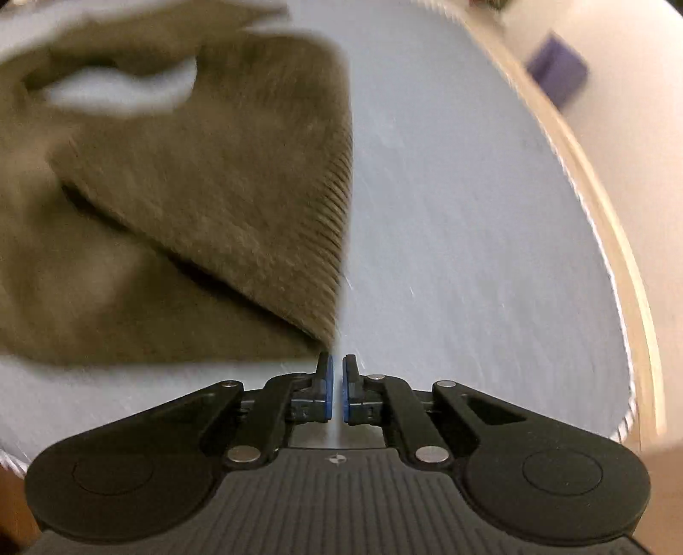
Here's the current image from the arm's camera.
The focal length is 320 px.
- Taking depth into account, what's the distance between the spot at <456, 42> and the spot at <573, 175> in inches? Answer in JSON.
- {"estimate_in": 23.4}
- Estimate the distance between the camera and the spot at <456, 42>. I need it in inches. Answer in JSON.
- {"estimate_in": 28.9}
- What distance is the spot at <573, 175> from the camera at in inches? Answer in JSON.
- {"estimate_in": 19.9}
